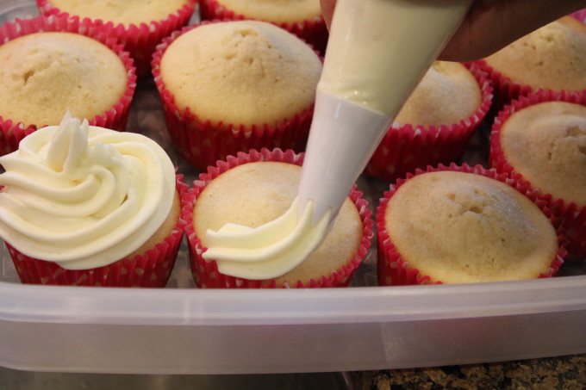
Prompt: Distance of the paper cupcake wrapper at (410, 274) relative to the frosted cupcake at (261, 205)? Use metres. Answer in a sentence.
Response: My estimate is 0.06 meters.

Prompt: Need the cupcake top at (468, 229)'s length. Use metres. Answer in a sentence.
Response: It's 0.07 meters long.

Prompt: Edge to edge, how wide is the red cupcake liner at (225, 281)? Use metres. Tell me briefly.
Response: About 0.07 meters, judging by the image.

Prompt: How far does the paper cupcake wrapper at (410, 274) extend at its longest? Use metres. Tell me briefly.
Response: 0.06 meters.

